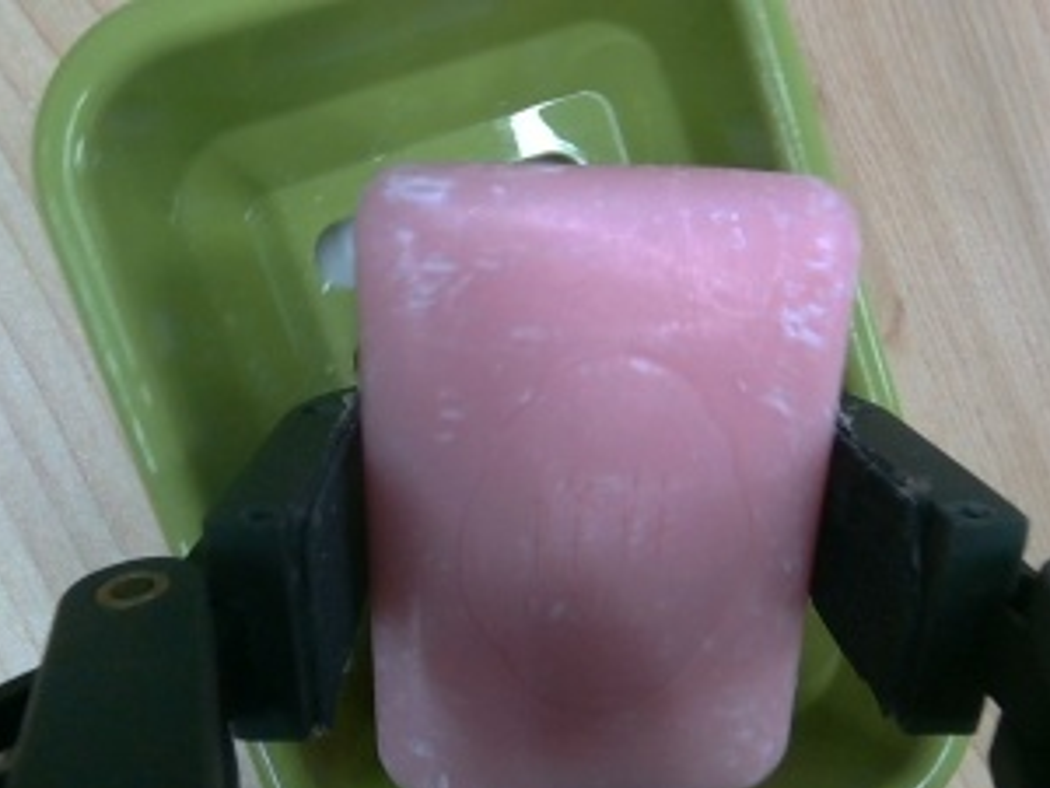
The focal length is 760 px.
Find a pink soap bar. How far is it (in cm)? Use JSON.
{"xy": [603, 306], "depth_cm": 6.4}
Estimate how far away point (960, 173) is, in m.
0.138
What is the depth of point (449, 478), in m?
0.069
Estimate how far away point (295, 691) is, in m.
0.065
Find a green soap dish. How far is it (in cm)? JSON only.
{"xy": [232, 106], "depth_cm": 9.8}
